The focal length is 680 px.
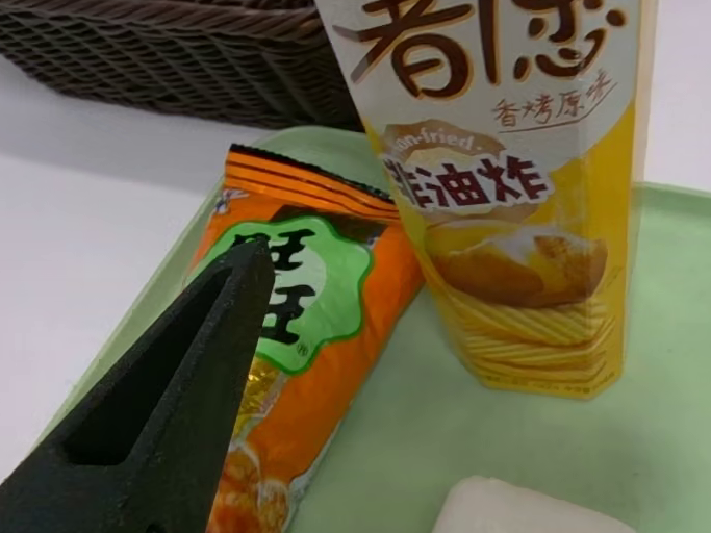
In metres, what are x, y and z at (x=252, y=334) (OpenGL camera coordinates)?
(-0.016, -0.011, -0.113)

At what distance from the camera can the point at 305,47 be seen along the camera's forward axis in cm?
25.8

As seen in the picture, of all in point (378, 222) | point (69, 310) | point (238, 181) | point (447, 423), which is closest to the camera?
point (447, 423)

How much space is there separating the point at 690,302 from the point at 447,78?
169 mm

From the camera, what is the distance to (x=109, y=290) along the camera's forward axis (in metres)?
0.329

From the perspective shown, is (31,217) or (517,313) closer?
(517,313)

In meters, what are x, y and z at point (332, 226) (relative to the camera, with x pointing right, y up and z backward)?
(-0.008, 0.015, -0.262)

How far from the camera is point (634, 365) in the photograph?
23.4 centimetres

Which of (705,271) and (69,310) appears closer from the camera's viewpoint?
(705,271)

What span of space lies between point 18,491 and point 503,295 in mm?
134

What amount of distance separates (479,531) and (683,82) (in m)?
0.241

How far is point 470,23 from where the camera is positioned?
0.370 feet

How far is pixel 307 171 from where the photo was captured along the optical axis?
0.300m

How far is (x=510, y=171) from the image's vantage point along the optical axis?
140 millimetres

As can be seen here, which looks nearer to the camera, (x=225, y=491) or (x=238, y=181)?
(x=225, y=491)

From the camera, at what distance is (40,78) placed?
1.353ft

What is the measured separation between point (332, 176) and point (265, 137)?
60 mm

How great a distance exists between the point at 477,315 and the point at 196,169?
209 millimetres

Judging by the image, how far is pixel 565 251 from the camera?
6.23 inches

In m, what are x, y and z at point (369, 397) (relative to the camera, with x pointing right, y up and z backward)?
(0.006, -0.050, -0.258)

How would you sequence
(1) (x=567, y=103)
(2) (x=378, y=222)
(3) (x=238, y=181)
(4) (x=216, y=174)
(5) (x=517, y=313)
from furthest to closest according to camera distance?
(4) (x=216, y=174) > (3) (x=238, y=181) > (2) (x=378, y=222) > (5) (x=517, y=313) > (1) (x=567, y=103)

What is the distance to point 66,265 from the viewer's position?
0.346 metres

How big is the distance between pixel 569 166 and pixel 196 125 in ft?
0.940
